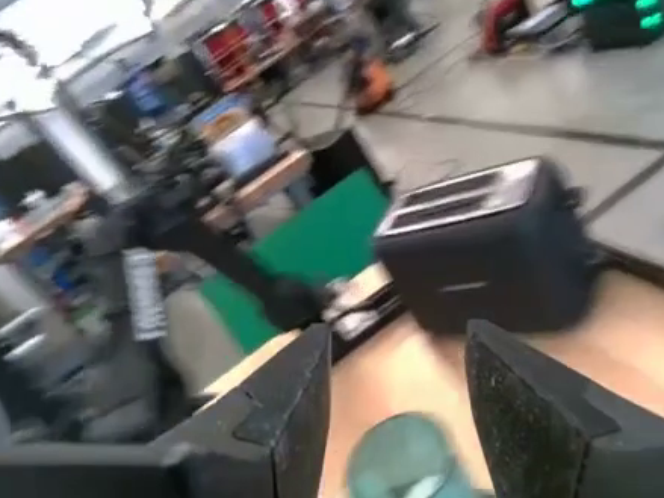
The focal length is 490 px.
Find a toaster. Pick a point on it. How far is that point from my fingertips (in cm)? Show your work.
Where the fingertips would meet: at (395, 345), depth ~ 10.9 cm
Toaster: at (480, 258), depth ~ 55.6 cm
Forward = object depth - fingertip depth = 55.6 - 10.9 = 44.7 cm
Right of the fingertips ~ 13.9 cm
Down from the fingertips ~ -2.3 cm
Distance = sqrt(forward**2 + right**2 + down**2) = sqrt(44.7**2 + 13.9**2 + (-2.3)**2) = 46.9 cm
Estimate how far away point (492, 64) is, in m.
4.27
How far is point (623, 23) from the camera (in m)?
3.03
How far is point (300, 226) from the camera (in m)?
1.95
